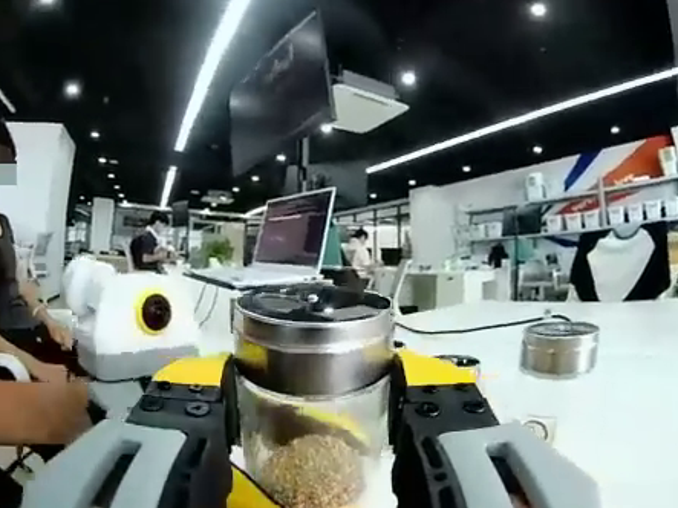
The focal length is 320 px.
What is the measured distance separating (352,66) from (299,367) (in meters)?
3.63

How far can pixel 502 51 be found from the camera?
2.55 metres

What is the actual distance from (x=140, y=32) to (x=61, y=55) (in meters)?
1.20

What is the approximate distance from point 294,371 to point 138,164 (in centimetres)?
671.0

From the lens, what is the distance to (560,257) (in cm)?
398.4

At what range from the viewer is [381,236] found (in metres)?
5.91

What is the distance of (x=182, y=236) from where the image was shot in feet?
14.39

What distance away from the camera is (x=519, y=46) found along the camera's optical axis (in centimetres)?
240.7

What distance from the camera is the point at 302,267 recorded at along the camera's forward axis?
863 millimetres

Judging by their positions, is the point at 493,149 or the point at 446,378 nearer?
the point at 446,378

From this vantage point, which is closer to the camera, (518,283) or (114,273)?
(114,273)

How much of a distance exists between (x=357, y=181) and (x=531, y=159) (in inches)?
162.98

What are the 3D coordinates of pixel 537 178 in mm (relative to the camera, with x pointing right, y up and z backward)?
(3241, 1099, -4409)

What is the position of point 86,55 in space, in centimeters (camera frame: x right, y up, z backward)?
(-280.1, 211.2, -224.3)

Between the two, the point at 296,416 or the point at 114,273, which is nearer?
the point at 296,416

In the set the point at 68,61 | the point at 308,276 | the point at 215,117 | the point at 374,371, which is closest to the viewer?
the point at 374,371

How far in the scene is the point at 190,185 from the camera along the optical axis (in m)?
6.00

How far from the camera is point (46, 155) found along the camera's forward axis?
2971 millimetres

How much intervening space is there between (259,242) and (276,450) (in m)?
1.01

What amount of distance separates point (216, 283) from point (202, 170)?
18.676ft

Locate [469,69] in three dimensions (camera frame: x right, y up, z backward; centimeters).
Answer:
(149.7, 197.8, -295.2)

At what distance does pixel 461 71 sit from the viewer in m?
3.01

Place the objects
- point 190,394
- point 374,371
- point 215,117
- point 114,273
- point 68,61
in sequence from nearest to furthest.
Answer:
point 190,394
point 374,371
point 114,273
point 68,61
point 215,117
